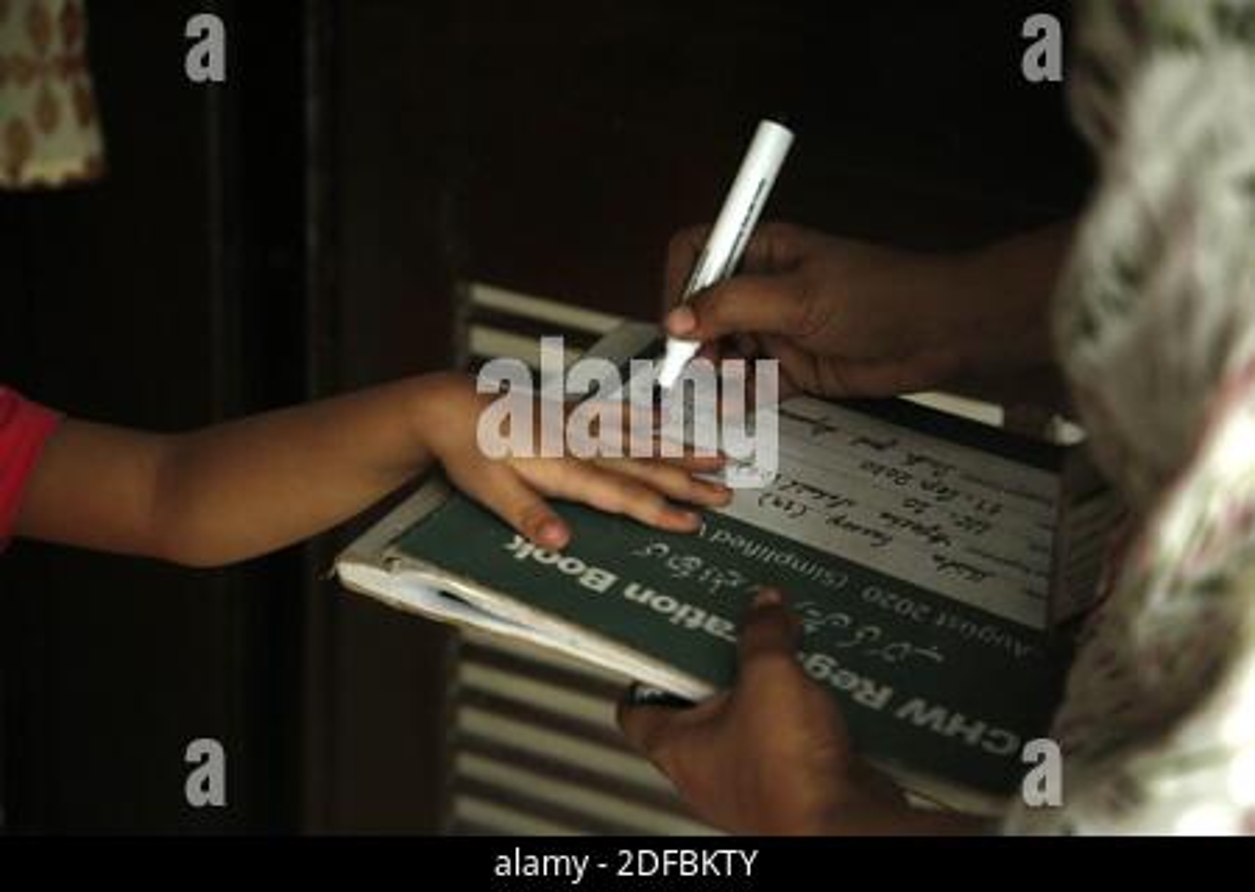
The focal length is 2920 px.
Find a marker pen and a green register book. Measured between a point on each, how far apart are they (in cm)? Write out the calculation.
Marker pen: pixel (732, 232), depth: about 142.9 cm
Green register book: pixel (846, 556), depth: about 133.4 cm
Difference in the image plane: about 16.2 cm
Depth difference = 142.9 - 133.4 = 9.5 cm
Straight-line distance = sqrt(difference in the image plane^2 + depth difference^2) = sqrt(16.2^2 + 9.5^2) = 18.8 cm
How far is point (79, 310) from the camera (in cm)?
192.7
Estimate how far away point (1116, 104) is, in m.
0.995
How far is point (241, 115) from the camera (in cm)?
185.7
